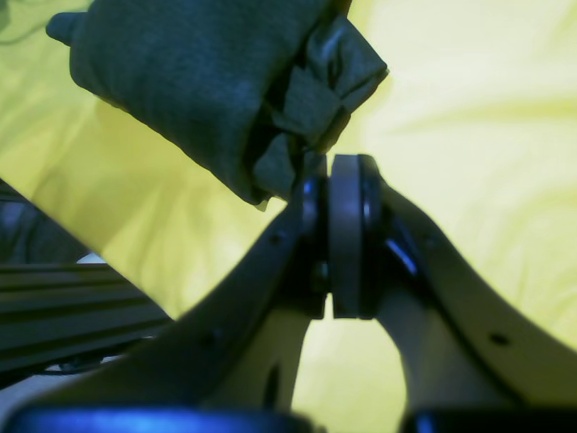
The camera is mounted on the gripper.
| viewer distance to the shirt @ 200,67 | 22 centimeters. |
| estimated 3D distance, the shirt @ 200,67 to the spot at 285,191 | 8 centimeters. |
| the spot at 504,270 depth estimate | 20 centimeters. |
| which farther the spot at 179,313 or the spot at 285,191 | The spot at 179,313. |
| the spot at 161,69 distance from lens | 23 centimeters. |
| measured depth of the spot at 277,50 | 21 centimeters. |
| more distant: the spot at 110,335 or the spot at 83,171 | The spot at 110,335. |
